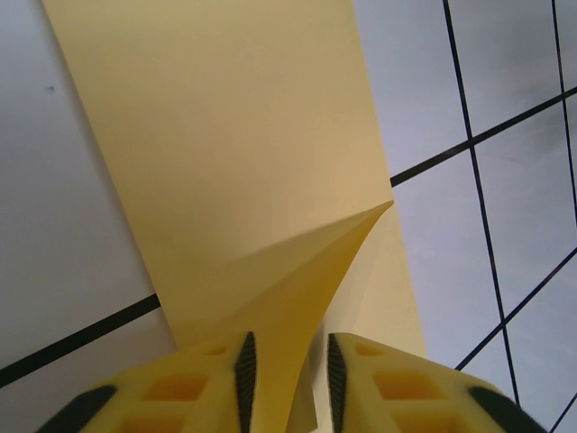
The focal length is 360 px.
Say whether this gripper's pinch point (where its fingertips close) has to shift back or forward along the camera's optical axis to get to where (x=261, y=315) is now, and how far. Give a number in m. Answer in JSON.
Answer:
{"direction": "forward", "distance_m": 0.019}

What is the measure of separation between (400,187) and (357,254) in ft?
0.112

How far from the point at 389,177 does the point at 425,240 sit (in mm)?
35

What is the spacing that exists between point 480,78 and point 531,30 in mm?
57

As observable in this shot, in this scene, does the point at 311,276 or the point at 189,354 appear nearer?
the point at 189,354

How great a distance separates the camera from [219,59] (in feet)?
0.334

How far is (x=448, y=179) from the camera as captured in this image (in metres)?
0.160

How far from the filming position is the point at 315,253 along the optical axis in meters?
0.123

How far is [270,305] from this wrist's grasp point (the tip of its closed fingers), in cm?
2.3

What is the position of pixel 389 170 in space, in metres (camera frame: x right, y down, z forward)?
(0.040, -0.019, 0.140)

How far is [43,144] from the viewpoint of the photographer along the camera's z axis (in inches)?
3.20

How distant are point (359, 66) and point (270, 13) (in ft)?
0.123

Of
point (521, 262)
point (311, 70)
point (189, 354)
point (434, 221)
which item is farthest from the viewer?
point (521, 262)

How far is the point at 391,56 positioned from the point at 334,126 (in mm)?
41

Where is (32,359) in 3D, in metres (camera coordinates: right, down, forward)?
(-0.059, 0.033, 0.083)

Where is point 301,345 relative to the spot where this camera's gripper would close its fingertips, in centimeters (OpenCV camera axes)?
(0.4, 0.9, 2.7)

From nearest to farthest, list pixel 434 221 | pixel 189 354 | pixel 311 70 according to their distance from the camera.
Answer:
pixel 189 354, pixel 311 70, pixel 434 221

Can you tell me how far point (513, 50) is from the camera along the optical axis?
18.2 centimetres

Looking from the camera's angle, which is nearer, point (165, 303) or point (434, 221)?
point (165, 303)

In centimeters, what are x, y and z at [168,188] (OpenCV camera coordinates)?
(-3.2, -0.8, 9.6)

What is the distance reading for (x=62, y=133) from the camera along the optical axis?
83 millimetres

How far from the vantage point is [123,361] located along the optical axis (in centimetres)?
9.3

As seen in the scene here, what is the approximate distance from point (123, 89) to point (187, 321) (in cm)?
6.4

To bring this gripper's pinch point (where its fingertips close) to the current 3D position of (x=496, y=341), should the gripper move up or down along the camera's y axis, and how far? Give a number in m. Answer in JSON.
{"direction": "down", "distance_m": 0.031}

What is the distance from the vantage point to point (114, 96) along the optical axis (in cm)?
8.8

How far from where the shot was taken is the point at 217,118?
0.102 meters

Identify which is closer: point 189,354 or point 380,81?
point 189,354
